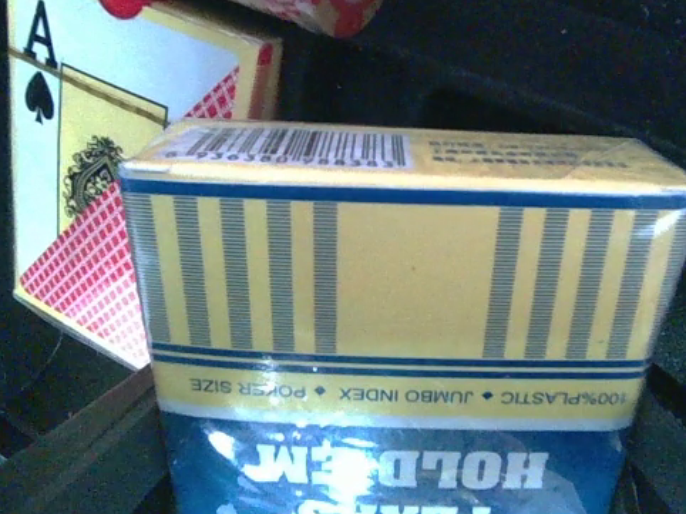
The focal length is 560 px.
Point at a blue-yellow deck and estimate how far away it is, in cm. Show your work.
Pixel: (416, 266)
Endpoints: (144, 321), (661, 321)
Span in pixels = 661 - 144 = 517 px
Real span ~ 6.4 cm
Distance = focal length * real span / span in pixels = 560 * 6.4 / 517 = 6.9 cm
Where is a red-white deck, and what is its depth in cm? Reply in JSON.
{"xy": [81, 222], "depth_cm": 12.8}
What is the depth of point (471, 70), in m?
0.096
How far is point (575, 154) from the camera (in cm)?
7.3
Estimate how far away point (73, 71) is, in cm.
11.5
